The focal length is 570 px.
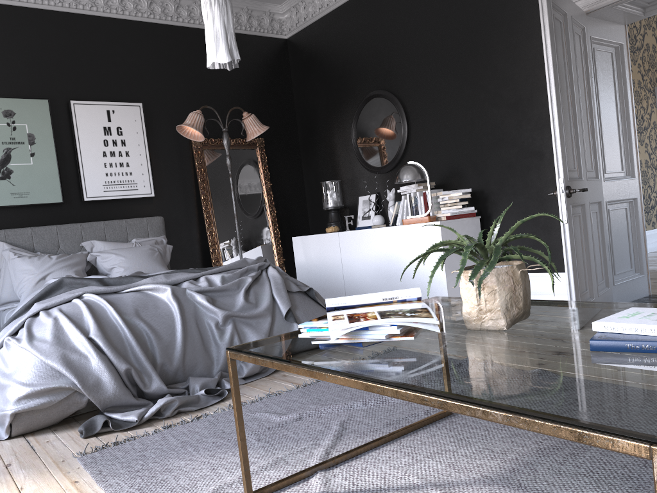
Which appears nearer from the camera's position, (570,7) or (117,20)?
(570,7)

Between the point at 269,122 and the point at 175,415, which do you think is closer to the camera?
the point at 175,415

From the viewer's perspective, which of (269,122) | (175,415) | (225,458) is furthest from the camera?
(269,122)

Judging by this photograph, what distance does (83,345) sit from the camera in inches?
130

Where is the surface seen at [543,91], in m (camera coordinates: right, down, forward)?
(1.82, -1.40, 4.80)

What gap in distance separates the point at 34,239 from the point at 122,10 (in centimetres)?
271

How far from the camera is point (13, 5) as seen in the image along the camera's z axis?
18.7 feet

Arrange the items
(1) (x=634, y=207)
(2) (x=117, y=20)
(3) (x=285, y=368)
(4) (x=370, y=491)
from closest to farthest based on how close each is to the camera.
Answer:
1. (3) (x=285, y=368)
2. (4) (x=370, y=491)
3. (1) (x=634, y=207)
4. (2) (x=117, y=20)

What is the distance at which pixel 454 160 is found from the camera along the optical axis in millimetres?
5642

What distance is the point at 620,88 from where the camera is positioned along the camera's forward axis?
4.86 m

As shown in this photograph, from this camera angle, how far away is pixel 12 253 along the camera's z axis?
5252mm

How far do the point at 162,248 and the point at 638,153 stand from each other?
15.2 feet

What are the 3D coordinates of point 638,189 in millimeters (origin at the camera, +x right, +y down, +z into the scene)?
(2693, -597, 4938)

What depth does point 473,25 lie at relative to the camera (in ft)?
17.3

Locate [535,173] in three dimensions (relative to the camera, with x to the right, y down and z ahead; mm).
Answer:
(1803, -733, 4956)

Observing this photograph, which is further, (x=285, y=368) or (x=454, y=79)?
(x=454, y=79)

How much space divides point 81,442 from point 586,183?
12.1 feet

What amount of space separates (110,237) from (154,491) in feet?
14.1

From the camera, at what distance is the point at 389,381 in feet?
4.38

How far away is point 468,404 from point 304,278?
573 centimetres

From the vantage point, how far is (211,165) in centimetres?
686

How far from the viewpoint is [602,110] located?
4694 millimetres

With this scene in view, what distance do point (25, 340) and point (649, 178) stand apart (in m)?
8.81
